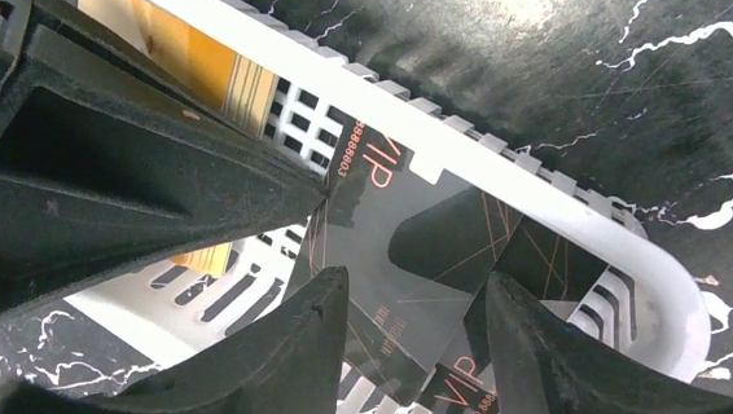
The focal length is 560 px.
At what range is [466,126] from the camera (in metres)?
0.142

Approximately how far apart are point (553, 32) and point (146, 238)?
11.1cm

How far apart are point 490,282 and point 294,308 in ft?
0.176

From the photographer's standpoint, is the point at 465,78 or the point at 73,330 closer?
the point at 465,78

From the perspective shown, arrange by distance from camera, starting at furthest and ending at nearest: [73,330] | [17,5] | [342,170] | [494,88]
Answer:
[73,330], [342,170], [494,88], [17,5]

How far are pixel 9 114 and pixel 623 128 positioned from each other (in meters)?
0.126

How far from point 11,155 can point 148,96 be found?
2.8cm

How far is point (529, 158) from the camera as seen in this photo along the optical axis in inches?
5.46

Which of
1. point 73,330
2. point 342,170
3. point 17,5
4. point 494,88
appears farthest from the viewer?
point 73,330

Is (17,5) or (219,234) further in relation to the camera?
(219,234)

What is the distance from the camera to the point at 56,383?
11.39 inches

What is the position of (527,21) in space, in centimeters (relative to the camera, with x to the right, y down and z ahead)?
(3.9, -4.4, 13.0)

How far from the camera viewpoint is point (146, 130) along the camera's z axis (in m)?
0.126

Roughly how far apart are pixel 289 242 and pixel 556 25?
0.105 m

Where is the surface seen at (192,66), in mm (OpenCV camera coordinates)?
(-51, -41, 171)

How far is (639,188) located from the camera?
5.21 inches

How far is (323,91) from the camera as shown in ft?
0.416

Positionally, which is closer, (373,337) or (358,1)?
(358,1)

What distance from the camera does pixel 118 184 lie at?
134 mm

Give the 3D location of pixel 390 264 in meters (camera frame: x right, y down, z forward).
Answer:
(0.008, 0.017, 0.169)

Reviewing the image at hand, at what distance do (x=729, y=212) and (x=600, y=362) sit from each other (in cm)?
7.2

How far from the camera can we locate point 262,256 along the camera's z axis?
0.629 feet

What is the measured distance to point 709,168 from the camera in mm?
123
